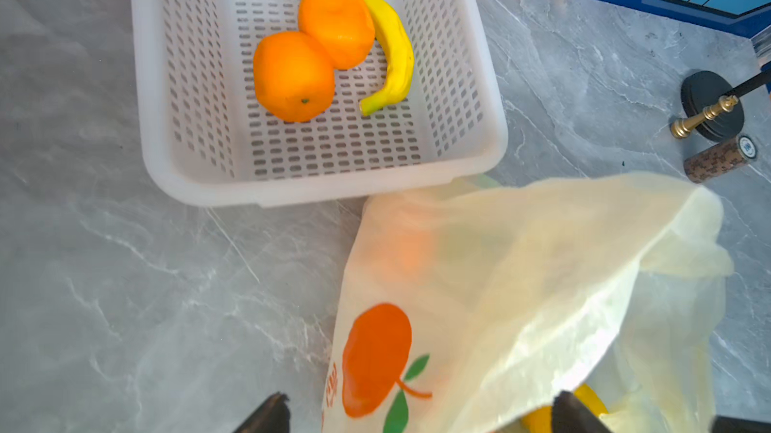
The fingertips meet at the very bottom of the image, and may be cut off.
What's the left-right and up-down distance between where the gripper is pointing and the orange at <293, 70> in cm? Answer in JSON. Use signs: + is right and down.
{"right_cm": -11.3, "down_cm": -7.3}
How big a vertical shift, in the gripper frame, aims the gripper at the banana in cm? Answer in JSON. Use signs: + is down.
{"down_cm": -10.6}
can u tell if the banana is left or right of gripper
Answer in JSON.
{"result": "left"}
